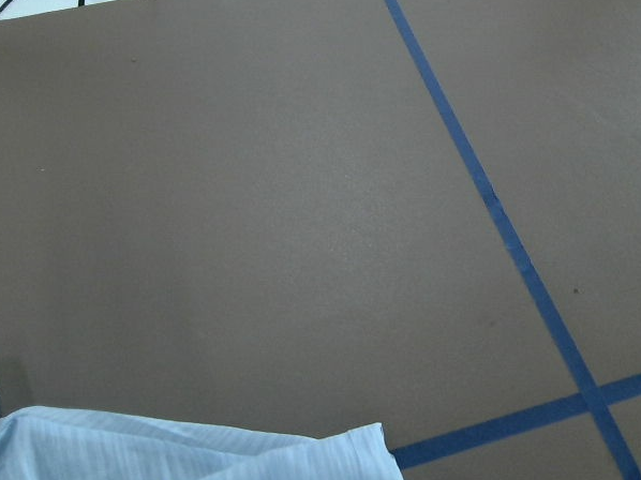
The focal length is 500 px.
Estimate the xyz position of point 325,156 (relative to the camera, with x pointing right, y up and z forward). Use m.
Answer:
(0.003, 0.057, 0.338)

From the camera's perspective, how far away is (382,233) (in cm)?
30.9

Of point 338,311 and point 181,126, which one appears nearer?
point 338,311

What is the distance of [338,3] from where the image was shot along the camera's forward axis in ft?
1.362

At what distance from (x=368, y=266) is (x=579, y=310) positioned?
123 millimetres

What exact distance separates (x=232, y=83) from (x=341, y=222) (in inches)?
5.78

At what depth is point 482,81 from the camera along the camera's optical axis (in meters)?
0.369

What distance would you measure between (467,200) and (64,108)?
0.294 metres

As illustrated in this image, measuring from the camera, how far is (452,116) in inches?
13.92

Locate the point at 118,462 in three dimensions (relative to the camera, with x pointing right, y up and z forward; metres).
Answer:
(-0.099, -0.109, 0.247)

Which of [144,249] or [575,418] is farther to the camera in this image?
[144,249]

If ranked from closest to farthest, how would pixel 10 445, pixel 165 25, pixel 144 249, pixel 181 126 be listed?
pixel 10 445 < pixel 144 249 < pixel 181 126 < pixel 165 25

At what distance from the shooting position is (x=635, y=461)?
243mm

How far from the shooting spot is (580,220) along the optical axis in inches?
12.21

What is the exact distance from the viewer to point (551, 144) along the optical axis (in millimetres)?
340

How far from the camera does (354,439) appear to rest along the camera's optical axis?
0.788 feet

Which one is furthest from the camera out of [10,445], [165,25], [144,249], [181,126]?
[165,25]

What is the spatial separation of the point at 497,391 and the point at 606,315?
0.081 metres

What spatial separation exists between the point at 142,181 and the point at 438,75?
0.753 ft

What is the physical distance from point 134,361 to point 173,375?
23mm

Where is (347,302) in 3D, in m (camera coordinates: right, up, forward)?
(0.016, -0.036, 0.287)

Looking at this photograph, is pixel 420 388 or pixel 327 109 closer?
pixel 420 388

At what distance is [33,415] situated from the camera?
0.258 m
